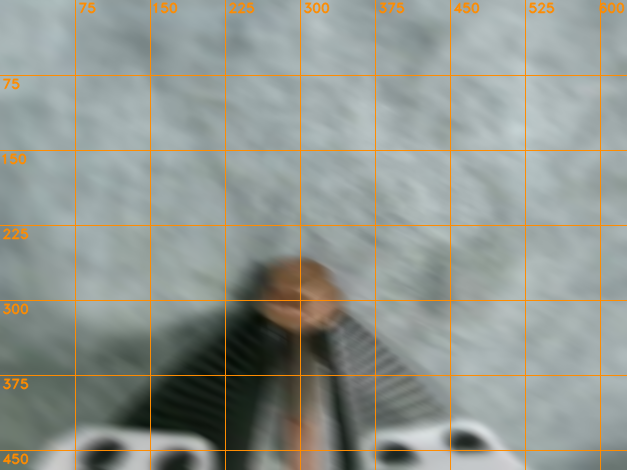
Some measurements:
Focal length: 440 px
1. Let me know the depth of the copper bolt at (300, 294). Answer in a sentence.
The copper bolt at (300, 294) sits about 10.4 centimeters away.
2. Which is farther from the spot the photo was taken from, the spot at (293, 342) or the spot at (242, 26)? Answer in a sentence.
The farther one is the spot at (293, 342).
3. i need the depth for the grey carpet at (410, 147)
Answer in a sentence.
It's roughly 10.3 centimeters from the lens.
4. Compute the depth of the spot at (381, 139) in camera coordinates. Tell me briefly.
About 10.2 centimeters.
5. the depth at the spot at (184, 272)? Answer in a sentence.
That's 11.4 centimeters.
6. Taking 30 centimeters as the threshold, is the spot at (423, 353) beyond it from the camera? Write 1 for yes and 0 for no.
0
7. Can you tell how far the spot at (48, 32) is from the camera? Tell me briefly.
8.9 centimeters.
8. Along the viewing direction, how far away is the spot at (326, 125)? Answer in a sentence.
It's about 10.0 centimeters away.
